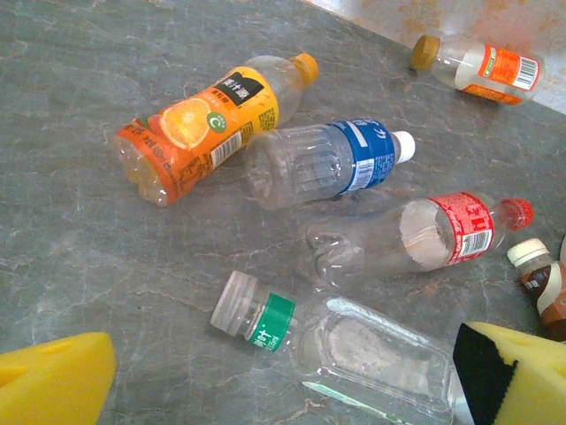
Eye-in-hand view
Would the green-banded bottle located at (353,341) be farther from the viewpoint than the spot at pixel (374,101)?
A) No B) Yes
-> A)
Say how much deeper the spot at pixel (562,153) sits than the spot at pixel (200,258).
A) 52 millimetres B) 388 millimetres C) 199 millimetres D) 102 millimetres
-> C)
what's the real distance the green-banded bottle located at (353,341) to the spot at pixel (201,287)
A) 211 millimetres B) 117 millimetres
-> B)
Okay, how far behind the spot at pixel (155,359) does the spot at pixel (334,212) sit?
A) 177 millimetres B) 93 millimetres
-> B)
